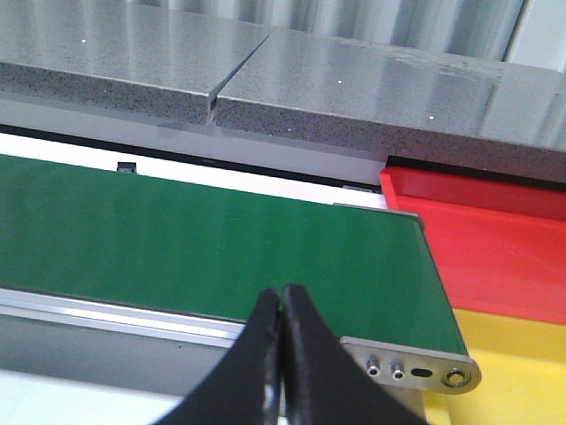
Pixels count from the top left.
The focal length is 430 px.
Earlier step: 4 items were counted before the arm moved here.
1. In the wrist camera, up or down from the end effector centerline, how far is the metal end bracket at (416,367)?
10.1 cm down.
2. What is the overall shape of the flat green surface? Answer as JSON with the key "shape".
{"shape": "rectangle"}
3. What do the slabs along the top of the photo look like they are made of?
Grey speckled stone
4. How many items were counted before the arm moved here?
4 items
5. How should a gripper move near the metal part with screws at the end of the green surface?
Slowly, without bumping it
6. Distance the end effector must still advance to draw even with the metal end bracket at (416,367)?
9.9 cm.
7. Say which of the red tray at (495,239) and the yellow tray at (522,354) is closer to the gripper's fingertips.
The yellow tray.
